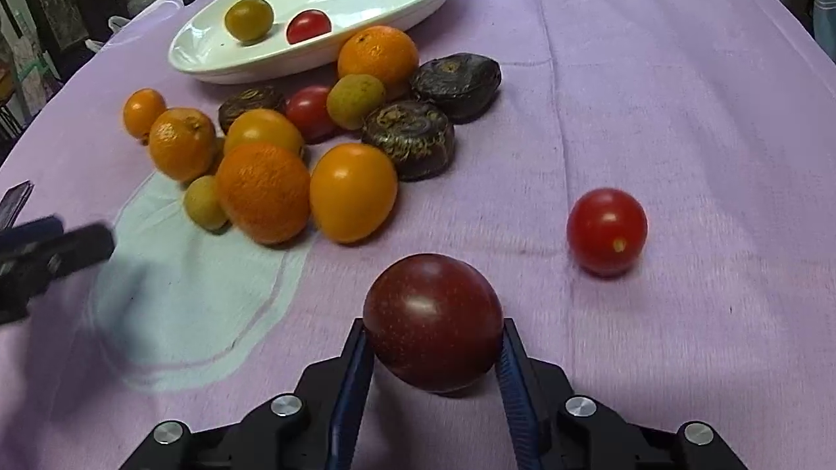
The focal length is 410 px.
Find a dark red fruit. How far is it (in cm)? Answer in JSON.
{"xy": [431, 312], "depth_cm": 10.1}
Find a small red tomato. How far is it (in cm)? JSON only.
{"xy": [606, 220], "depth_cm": 12.5}
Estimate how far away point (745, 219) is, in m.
0.136
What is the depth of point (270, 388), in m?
0.129
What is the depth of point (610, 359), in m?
0.119
